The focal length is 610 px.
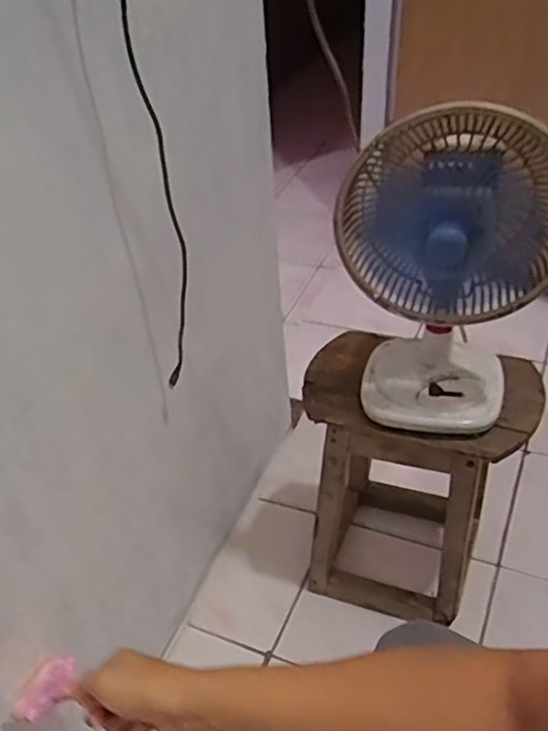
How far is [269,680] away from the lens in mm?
421

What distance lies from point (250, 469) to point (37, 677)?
0.680 meters

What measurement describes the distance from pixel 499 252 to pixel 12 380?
0.493 m

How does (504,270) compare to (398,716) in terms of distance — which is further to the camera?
(504,270)

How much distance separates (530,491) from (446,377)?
0.506 meters

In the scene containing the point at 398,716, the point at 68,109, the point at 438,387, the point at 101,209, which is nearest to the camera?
the point at 398,716

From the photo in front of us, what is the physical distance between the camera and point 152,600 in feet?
2.782

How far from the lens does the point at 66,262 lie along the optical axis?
602mm

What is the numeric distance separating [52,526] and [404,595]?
59.4 cm

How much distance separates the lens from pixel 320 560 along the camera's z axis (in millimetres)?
965

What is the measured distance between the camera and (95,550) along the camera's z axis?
711 mm

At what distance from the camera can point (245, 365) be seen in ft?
3.460

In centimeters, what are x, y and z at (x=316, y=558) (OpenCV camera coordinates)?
(7.0, 32.0, 96.5)

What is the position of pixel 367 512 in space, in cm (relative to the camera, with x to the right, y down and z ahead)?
(17.8, 28.5, 113.7)

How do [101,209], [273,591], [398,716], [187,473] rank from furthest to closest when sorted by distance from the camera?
1. [273,591]
2. [187,473]
3. [101,209]
4. [398,716]

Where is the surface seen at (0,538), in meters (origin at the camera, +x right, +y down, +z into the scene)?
(-0.263, 0.167, 0.557)

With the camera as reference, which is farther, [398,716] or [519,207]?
[519,207]

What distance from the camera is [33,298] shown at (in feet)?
1.833

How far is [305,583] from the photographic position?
100.6 cm

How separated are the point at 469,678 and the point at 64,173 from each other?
1.765ft

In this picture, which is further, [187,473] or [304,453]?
[304,453]

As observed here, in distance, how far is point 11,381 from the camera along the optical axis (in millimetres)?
552

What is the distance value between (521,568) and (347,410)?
50.2 cm
